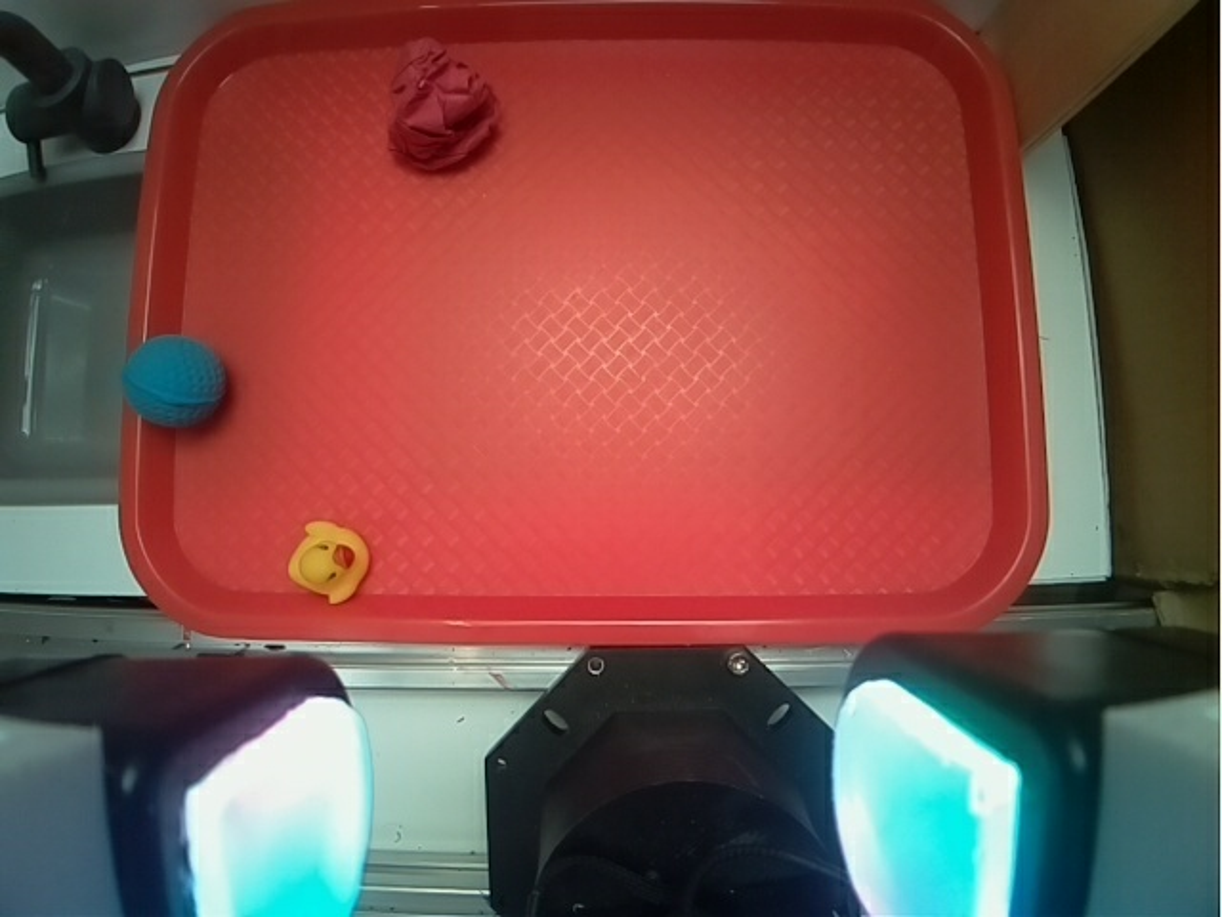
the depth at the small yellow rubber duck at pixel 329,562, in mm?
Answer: Approximately 263 mm.
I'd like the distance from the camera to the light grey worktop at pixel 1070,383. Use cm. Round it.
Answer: Somewhere near 28 cm.
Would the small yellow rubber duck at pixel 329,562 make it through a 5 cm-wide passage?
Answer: Yes
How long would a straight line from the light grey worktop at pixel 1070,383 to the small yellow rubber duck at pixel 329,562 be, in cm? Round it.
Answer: Roughly 35 cm in a straight line.
